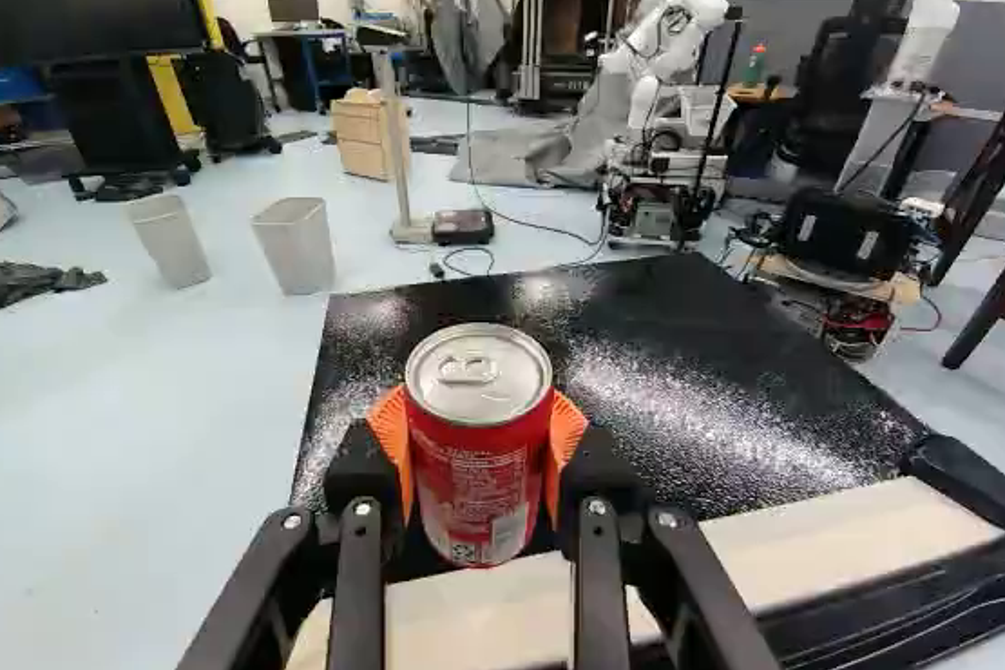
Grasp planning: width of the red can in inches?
2.0 inches.
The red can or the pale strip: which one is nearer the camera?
The red can.
